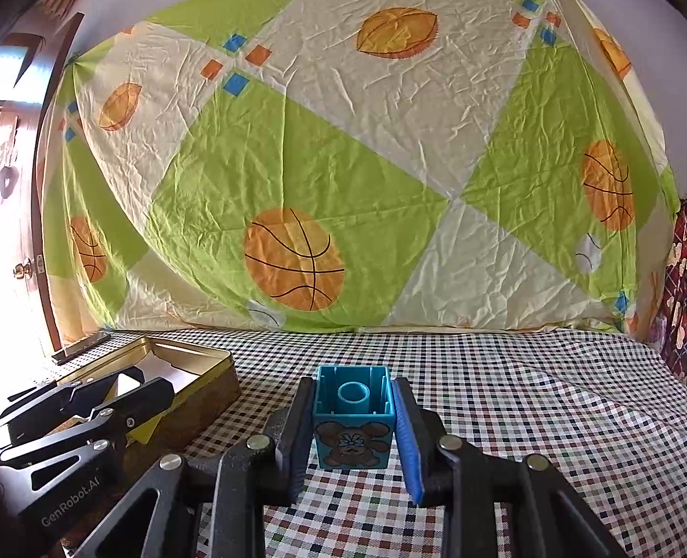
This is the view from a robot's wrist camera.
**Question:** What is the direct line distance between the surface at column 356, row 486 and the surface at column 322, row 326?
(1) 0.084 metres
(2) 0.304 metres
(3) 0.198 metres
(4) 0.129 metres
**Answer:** 2

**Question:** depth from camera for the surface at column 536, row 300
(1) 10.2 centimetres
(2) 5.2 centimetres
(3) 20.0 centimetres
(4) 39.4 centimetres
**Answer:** 4

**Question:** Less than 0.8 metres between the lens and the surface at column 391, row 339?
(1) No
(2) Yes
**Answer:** 2

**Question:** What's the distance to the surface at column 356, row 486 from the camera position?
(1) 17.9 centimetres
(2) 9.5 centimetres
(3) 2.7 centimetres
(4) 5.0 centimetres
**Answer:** 1

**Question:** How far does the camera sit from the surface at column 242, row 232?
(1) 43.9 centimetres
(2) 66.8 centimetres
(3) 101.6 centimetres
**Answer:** 1

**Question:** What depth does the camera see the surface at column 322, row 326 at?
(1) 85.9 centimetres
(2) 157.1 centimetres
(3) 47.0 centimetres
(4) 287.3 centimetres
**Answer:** 3

